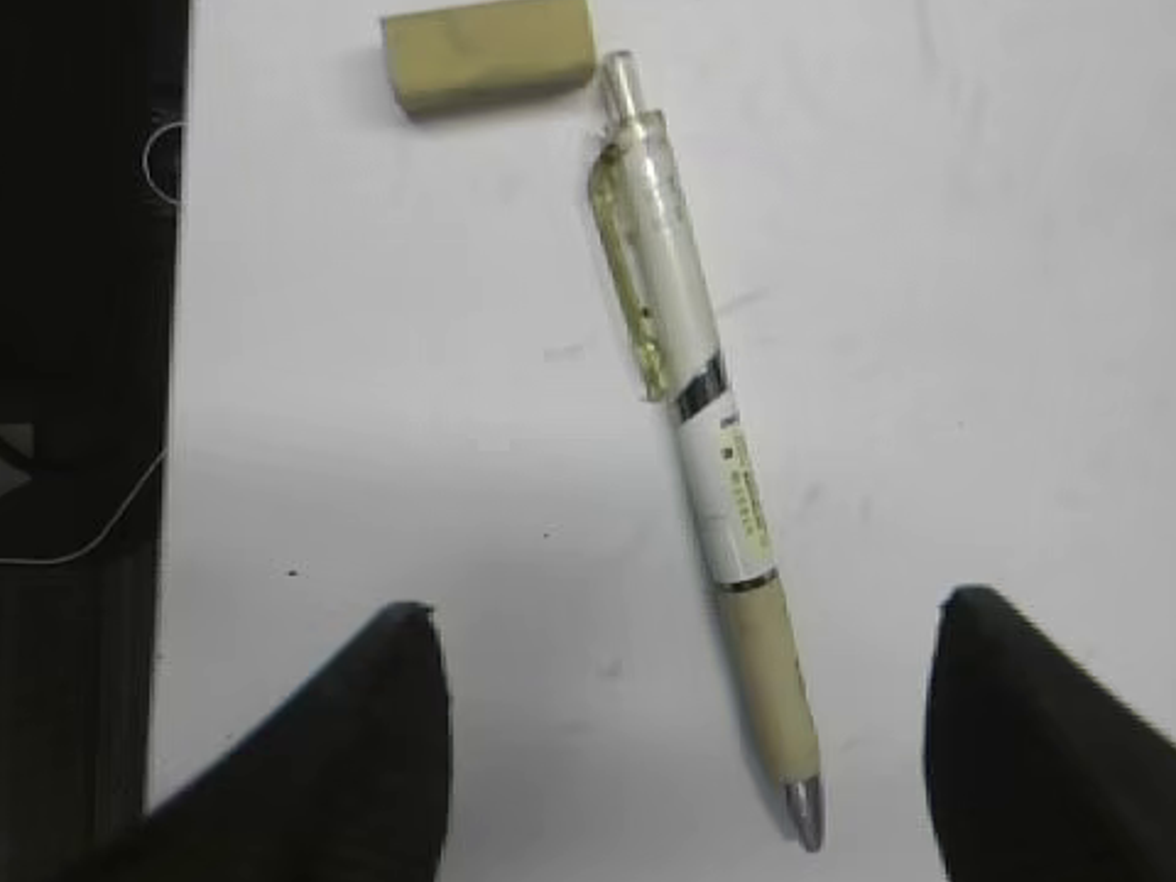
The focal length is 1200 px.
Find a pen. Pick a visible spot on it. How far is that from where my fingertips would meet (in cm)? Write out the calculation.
Where the fingertips would meet: pixel (694, 687), depth ≈ 12.1 cm
Pen: pixel (638, 199), depth ≈ 20.5 cm
Ahead = object depth - fingertip depth = 20.5 - 12.1 = 8.4 cm
Right of the fingertips ≈ -1.0 cm
Down from the fingertips ≈ -6.6 cm
Straight-line distance = √(ahead² + right² + down²) = √(8.4² + (-1.0)² + (-6.6)²) = 10.7 cm
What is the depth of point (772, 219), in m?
0.214
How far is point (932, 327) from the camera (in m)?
0.221
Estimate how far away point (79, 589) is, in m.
0.857
